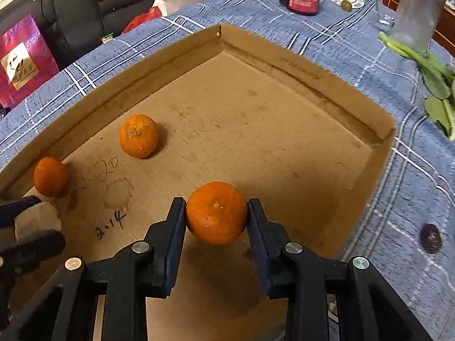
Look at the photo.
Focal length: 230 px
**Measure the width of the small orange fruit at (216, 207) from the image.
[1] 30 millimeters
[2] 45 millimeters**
[1] 30 millimeters

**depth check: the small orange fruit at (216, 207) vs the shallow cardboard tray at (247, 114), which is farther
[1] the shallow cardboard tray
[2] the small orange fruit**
[1] the shallow cardboard tray

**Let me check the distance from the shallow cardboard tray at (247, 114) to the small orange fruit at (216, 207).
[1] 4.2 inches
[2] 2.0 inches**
[1] 4.2 inches

